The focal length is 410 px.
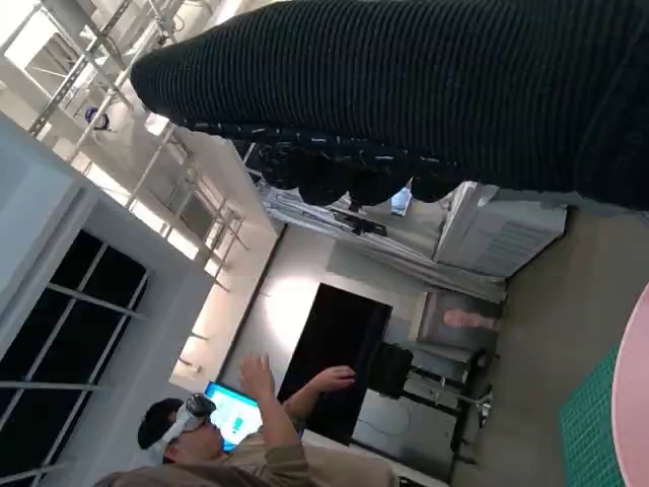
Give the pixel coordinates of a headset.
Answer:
[200,406]

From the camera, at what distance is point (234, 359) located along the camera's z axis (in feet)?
12.178

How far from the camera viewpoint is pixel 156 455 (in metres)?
1.070
